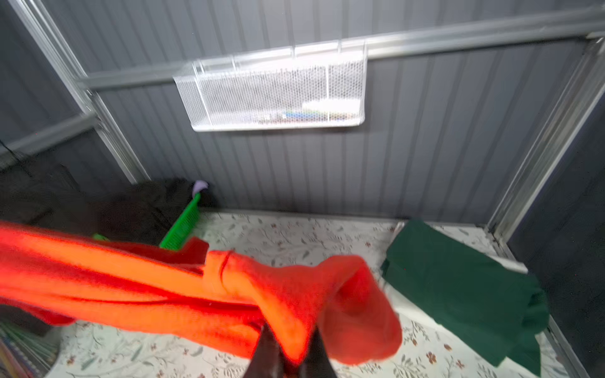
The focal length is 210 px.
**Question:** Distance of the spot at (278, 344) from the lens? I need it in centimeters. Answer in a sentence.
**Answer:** In this image, the depth of the spot at (278, 344) is roughly 6.6 cm.

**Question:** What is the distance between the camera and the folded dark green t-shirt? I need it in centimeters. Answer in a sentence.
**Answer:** The distance from the camera to the folded dark green t-shirt comes out to 41.6 cm.

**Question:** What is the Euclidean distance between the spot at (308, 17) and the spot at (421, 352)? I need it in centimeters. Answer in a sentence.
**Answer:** From the spot at (308, 17) to the spot at (421, 352) it is 65.6 cm.

